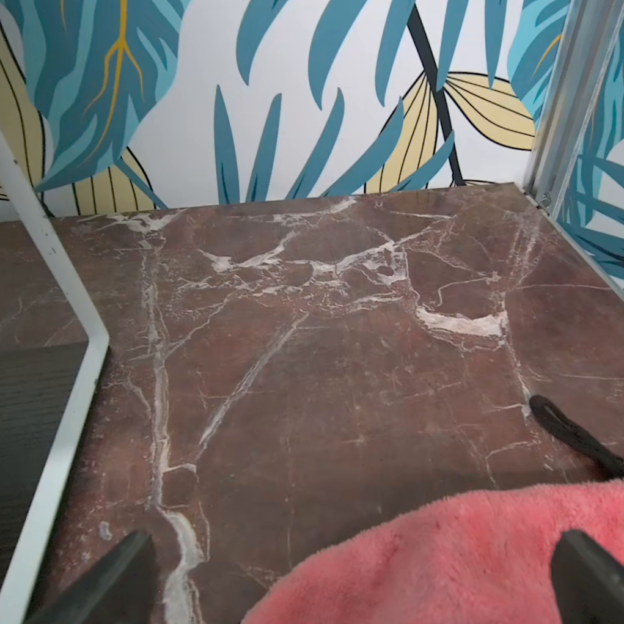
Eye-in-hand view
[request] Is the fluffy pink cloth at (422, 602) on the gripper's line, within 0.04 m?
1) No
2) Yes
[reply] 1
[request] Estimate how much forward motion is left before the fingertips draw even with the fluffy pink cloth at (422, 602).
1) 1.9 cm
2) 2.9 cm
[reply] 2
